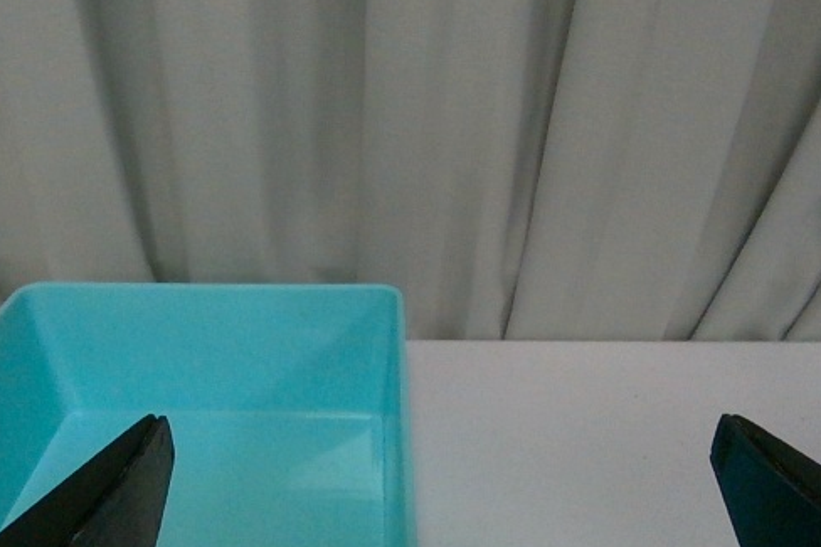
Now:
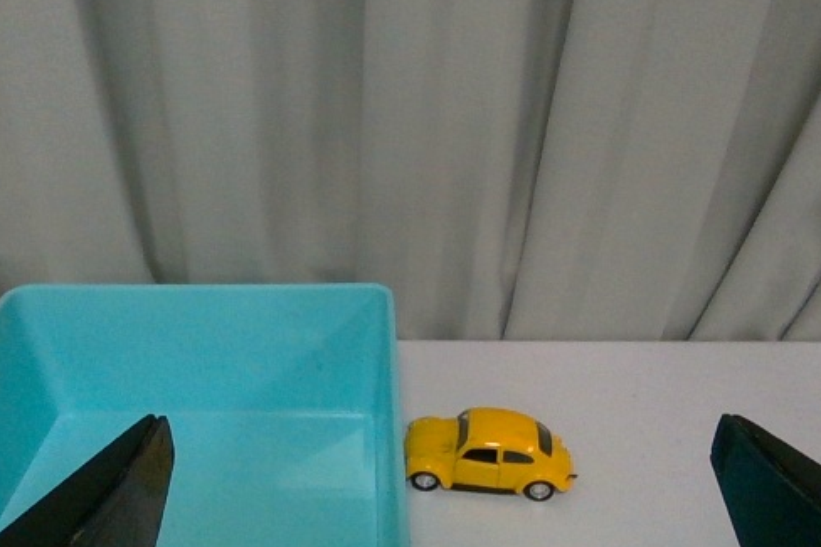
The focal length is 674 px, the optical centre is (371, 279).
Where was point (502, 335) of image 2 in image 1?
[503, 335]
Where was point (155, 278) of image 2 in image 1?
[157, 278]
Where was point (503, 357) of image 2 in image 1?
[506, 357]
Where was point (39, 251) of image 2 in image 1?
[42, 250]
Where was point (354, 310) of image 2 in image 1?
[357, 310]
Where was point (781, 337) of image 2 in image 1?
[783, 337]
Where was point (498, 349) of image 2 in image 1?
[501, 349]
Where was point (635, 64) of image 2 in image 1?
[638, 66]
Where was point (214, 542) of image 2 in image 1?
[218, 542]
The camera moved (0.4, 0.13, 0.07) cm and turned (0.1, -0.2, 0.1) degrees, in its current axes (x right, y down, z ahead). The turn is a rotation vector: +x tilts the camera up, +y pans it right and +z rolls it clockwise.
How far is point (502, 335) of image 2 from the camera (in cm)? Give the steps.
In image 1: (503, 335)
Lens distortion: small
Without the rotation = (503, 335) rotated by (-0.1, 0.2, -0.1) degrees = (506, 336)
Disparity in x = 506 − 502 = 4 px, too small to triangulate
Depth ≈ 55.6 cm
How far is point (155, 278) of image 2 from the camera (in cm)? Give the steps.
In image 1: (157, 278)
Lens distortion: small
Without the rotation = (157, 278) rotated by (-0.1, 0.2, -0.1) degrees = (160, 280)
Disparity in x = 160 − 155 = 5 px, too small to triangulate
Depth ≈ 52.1 cm
